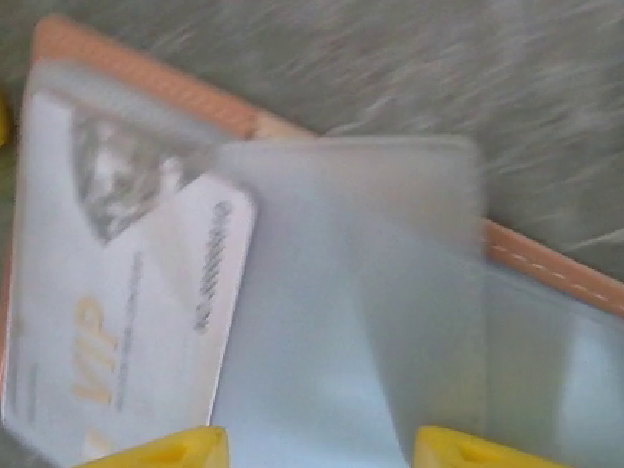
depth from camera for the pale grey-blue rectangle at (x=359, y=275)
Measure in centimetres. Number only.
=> 9
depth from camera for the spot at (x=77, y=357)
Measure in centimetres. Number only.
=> 12
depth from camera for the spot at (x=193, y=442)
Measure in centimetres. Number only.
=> 8
